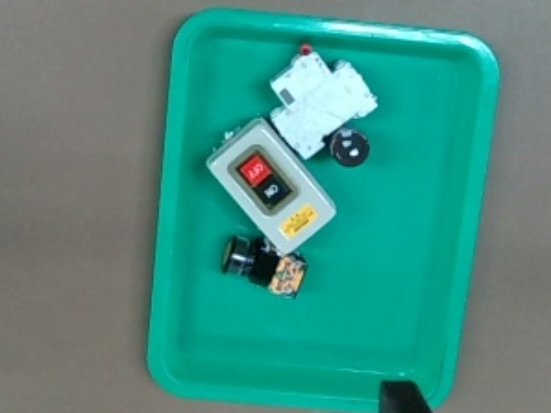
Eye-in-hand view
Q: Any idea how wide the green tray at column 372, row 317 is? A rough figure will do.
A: 26 cm.
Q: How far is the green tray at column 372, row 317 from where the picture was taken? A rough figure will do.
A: 63 cm.
